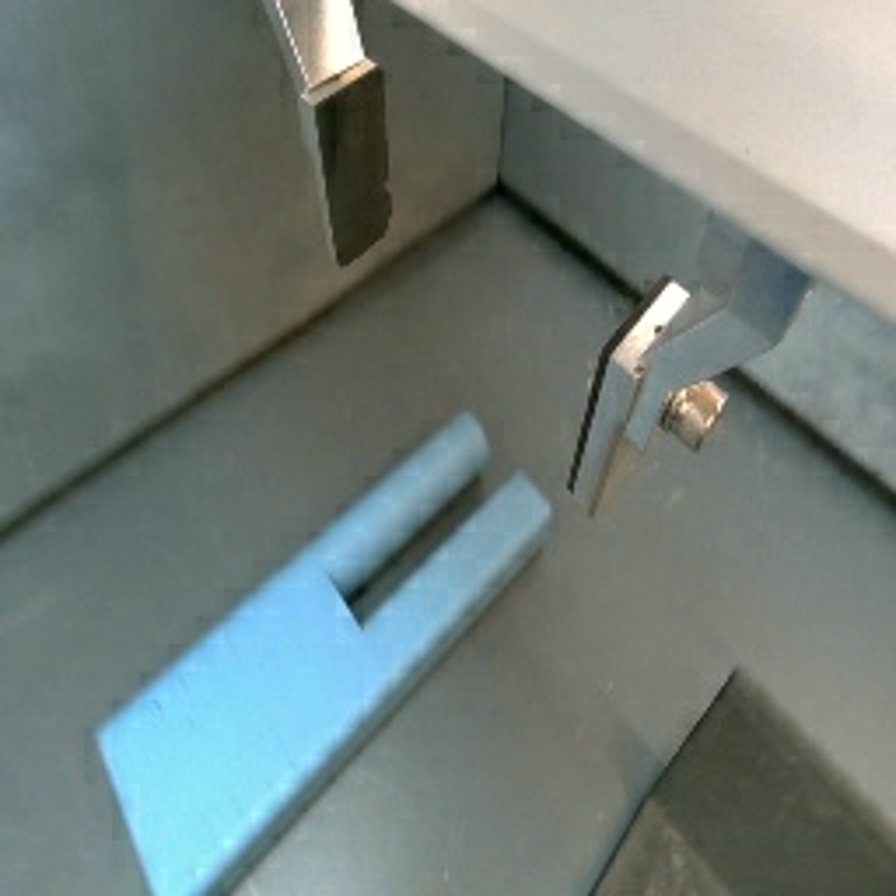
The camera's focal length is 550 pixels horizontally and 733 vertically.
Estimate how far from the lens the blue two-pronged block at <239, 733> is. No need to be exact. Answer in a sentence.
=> From the lens, the blue two-pronged block at <239, 733> is about 161 mm away.
